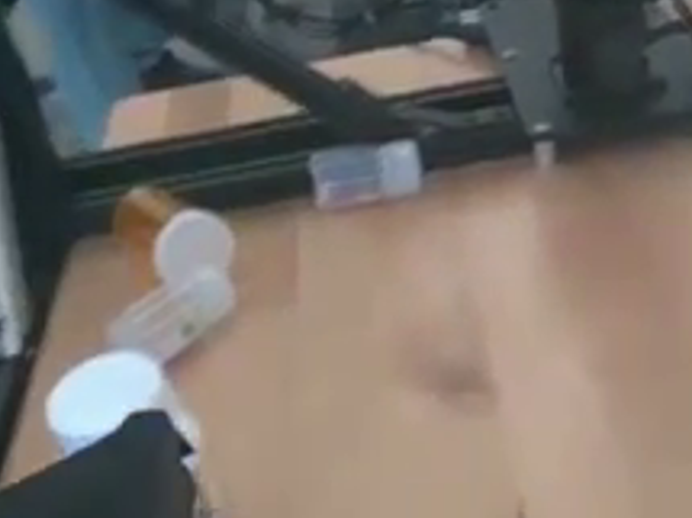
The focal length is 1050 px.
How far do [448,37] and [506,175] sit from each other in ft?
0.677

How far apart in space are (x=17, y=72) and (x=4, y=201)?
0.074 m

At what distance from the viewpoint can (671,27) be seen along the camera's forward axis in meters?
0.629

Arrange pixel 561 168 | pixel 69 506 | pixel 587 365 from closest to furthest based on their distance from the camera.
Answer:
1. pixel 69 506
2. pixel 587 365
3. pixel 561 168

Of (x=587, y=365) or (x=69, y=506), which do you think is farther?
(x=587, y=365)

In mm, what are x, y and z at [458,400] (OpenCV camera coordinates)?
(53, 66, 481)

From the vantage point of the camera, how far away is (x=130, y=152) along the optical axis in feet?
2.338

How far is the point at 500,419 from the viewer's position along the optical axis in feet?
1.526

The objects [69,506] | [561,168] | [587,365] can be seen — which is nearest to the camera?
[69,506]

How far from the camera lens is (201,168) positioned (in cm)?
68.3

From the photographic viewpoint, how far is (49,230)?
661 mm

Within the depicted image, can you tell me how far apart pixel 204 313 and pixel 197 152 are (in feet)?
0.538

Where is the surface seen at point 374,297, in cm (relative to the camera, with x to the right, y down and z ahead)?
(1.7, 2.1, 55.9)

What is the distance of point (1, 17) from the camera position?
603 millimetres

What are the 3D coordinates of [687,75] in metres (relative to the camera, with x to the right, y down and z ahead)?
(0.211, -0.113, 0.627)

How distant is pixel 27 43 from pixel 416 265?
0.851 feet

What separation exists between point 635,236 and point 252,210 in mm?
237

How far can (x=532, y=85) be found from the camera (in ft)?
2.167

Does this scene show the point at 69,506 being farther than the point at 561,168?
No

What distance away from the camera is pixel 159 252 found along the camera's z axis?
57.9cm

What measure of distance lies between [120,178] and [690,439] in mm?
412

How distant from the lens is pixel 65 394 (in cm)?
39.7
